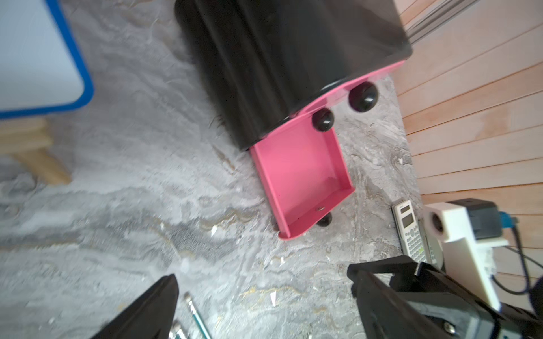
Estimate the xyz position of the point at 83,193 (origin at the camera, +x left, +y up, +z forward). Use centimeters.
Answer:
(18.8, -1.9, 19.4)

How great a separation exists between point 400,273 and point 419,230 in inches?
14.86

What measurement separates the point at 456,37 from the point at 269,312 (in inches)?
30.01

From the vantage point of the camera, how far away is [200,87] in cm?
27.6

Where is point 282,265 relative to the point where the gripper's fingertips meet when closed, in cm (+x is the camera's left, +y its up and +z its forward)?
(-2.5, -8.4, 19.9)

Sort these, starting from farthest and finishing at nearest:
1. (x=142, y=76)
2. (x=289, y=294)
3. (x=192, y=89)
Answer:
(x=289, y=294) > (x=192, y=89) > (x=142, y=76)

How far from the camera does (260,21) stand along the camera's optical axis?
0.538ft

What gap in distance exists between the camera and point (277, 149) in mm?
303

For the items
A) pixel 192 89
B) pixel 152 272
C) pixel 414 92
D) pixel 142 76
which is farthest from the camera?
pixel 414 92

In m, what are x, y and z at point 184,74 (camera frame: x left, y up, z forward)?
(0.115, 0.130, 0.267)

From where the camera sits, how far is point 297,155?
0.323m

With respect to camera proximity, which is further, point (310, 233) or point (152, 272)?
point (310, 233)

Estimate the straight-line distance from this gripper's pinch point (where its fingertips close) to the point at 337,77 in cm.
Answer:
14.0

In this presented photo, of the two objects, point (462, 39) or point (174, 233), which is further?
point (462, 39)

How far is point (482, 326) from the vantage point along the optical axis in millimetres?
147

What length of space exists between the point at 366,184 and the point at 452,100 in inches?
14.48

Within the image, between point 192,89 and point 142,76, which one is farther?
point 192,89

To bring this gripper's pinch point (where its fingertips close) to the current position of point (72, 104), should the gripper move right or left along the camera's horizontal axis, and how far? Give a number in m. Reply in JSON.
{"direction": "left", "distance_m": 0.135}

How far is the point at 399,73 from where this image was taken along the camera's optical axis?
619 millimetres

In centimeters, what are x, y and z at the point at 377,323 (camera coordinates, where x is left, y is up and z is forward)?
(-4.5, -5.7, 7.7)

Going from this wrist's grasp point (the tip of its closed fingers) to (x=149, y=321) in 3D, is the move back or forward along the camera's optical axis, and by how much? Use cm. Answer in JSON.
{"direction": "back", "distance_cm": 2.2}

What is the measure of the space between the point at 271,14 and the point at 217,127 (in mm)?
157

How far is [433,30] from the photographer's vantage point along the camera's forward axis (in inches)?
21.16

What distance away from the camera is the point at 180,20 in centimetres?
24.4

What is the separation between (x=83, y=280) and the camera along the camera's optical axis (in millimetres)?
183

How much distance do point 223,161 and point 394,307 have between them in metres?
0.242

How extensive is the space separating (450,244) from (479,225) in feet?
0.103
